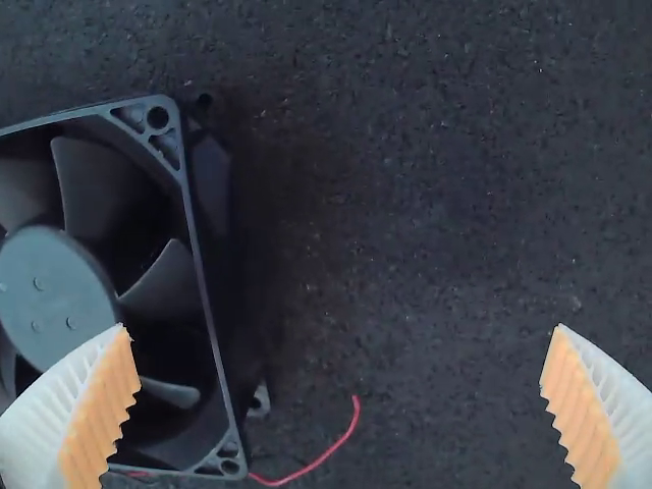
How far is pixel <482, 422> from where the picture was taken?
15.1cm.

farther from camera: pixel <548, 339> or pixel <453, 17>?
Pixel <548, 339>.

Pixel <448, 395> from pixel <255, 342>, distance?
5.5cm.

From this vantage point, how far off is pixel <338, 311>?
14.4cm.

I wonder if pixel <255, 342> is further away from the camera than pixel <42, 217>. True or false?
True.

